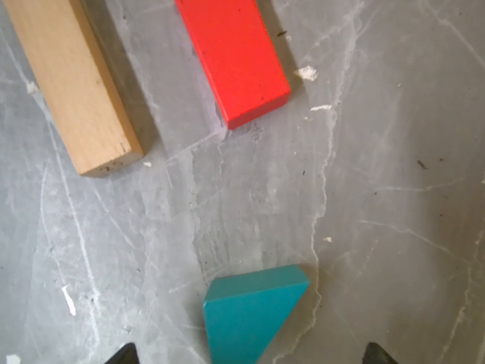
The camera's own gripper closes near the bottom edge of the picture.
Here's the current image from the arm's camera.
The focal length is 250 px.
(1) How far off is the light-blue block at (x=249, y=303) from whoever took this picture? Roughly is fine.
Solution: Around 10cm
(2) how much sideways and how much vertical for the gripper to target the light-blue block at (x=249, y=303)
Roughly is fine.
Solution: Right 0cm, up 1cm
